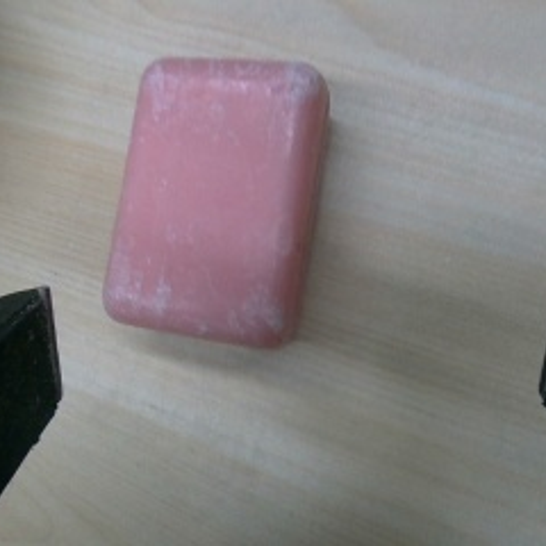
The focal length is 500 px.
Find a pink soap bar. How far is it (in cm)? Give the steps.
Position in the image: (219, 199)
Edges: (196, 335), (242, 59)
Span in pixels = √((242 - 196)² + (335 - 59)²) = 280 px
Real span ≈ 7.6 cm
Depth = focal length · real span / span in pixels = 500 · 7.6 / 280 = 13.6 cm
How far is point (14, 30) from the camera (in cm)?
18.9
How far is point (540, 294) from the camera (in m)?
0.138
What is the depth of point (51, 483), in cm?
17.1
